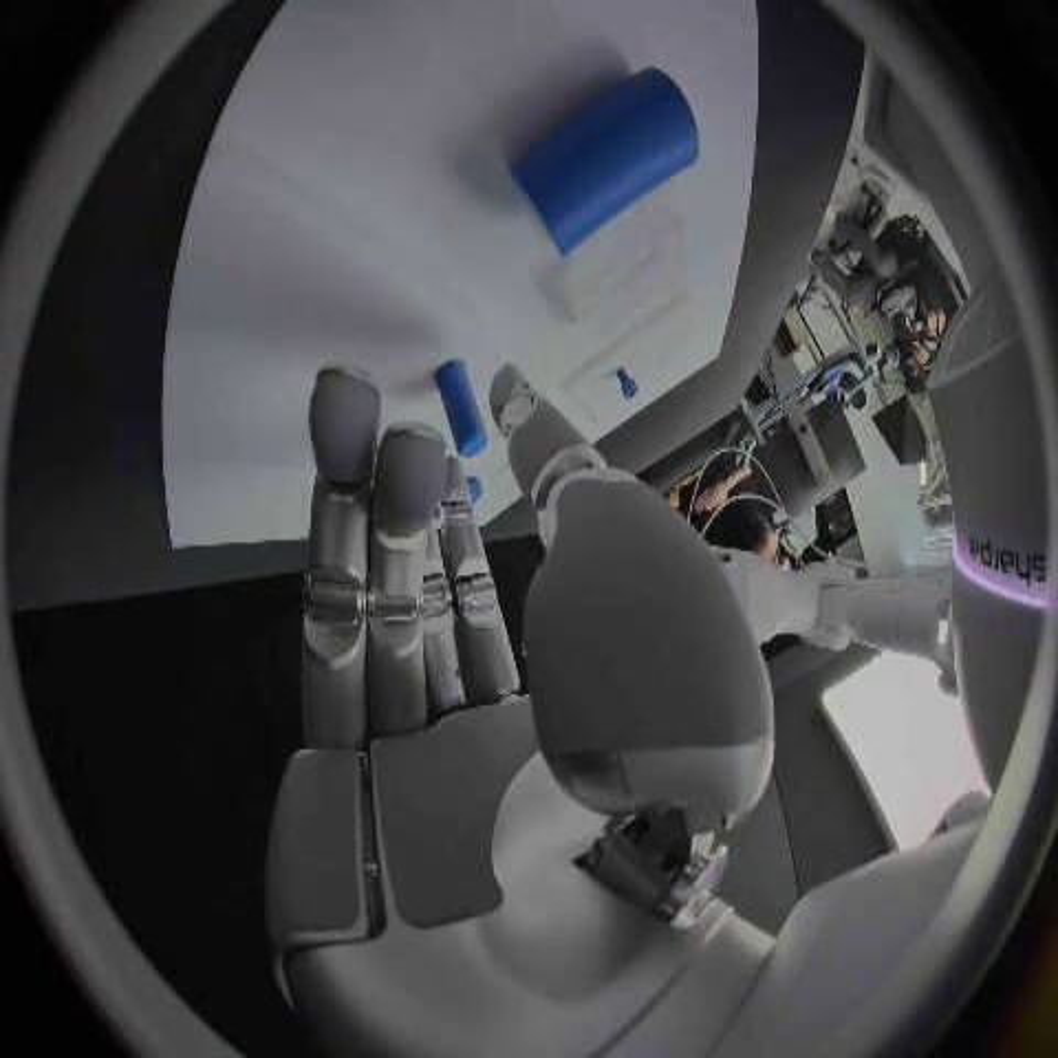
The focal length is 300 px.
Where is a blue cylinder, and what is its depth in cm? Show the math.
Position in the image: (457, 395)
Edge pixels: (447, 364), (475, 452)
Span in the image = sqrt((475 - 447)^2 + (452 - 364)^2) = 92 px
Actual span ≈ 4.0 cm
Depth = focal length * actual span / span in the image = 300 * 4.0 / 92 = 13.0 cm
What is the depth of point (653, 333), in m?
0.196
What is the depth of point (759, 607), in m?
0.342
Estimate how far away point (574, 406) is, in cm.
24.9
